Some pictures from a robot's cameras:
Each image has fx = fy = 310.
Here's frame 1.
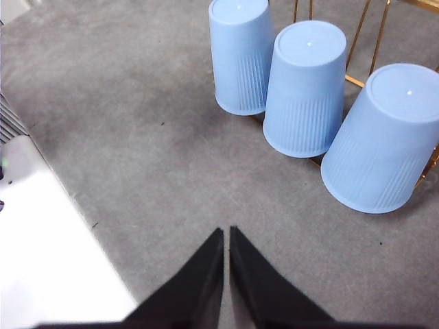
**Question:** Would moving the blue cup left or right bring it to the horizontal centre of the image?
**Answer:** Left.

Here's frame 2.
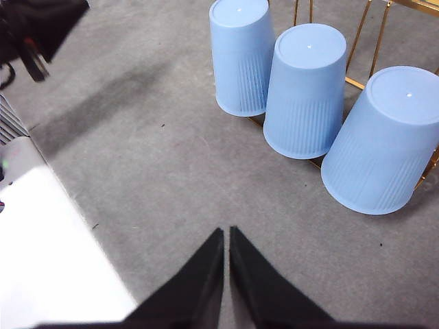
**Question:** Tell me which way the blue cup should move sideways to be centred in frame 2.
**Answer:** Left.

